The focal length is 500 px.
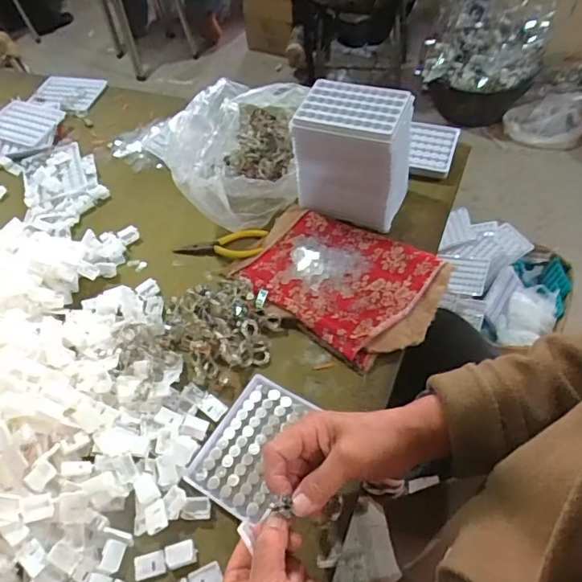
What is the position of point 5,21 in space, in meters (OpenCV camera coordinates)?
(-1.328, -1.253, 2.337)

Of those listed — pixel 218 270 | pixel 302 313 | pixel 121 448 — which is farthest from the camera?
pixel 218 270

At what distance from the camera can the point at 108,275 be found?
659 millimetres

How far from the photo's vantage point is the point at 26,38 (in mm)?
2411

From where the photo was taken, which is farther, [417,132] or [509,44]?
[509,44]

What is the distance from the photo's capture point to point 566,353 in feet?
1.35

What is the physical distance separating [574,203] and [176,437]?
1436 millimetres

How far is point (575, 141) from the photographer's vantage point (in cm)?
158.8

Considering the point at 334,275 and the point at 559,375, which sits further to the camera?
the point at 334,275

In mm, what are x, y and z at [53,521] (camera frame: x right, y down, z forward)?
(-215, 208, 455)

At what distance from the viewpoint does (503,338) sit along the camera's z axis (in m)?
1.00

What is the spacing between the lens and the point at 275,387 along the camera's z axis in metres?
0.53

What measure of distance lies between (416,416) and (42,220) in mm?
588

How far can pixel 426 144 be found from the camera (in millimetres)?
715

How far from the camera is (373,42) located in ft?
6.08

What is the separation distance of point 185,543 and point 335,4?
1.68 meters

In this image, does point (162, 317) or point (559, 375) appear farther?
point (162, 317)

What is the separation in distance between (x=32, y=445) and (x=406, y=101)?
539 millimetres

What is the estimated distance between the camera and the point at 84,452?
50.2 cm

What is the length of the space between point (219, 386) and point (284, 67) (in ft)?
6.35

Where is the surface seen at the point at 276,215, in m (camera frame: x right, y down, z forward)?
(-0.019, -0.103, 0.688)

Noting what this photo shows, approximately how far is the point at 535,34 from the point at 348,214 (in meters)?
1.29

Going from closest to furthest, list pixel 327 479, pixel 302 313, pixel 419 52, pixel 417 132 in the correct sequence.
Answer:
1. pixel 327 479
2. pixel 302 313
3. pixel 417 132
4. pixel 419 52
